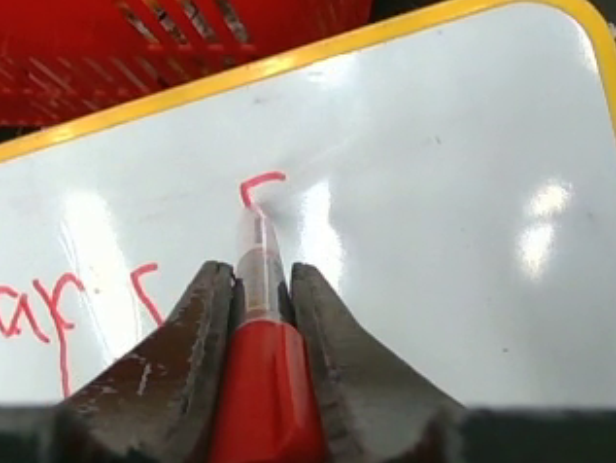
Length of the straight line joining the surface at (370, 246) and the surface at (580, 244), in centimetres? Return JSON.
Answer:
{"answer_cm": 6.1}
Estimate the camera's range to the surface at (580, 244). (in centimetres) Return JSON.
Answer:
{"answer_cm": 22.6}
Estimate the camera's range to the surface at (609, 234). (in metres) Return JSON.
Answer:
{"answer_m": 0.224}
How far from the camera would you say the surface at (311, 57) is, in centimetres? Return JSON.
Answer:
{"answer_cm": 21.9}
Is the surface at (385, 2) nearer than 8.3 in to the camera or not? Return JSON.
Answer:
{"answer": false}
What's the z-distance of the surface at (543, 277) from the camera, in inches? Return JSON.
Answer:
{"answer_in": 9.1}
